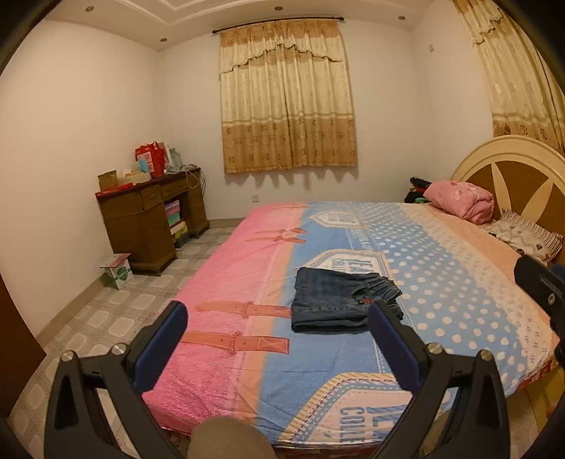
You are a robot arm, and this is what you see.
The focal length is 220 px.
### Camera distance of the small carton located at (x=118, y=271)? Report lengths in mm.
1502 mm

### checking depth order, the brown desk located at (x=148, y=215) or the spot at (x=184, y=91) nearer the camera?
the brown desk located at (x=148, y=215)

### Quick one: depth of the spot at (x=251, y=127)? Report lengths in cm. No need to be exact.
218 cm

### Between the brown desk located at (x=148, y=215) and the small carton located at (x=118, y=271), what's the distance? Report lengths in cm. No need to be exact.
57 cm

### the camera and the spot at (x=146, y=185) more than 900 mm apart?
yes

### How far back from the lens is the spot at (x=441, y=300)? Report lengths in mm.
531 mm

